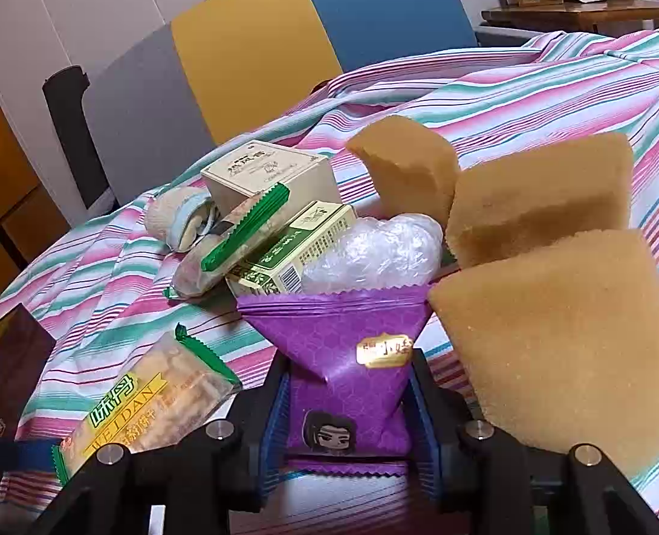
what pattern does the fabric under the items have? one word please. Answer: striped
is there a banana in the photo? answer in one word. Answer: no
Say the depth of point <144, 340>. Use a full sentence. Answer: Along the camera's viewing axis, point <144, 340> is 21.4cm out.
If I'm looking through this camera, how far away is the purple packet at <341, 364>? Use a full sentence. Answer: The purple packet at <341, 364> lies at roughly 8.7cm from the camera.
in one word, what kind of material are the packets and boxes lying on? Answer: fabric
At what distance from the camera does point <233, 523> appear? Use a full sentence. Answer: The z-distance from the camera to point <233, 523> is 10.4cm.
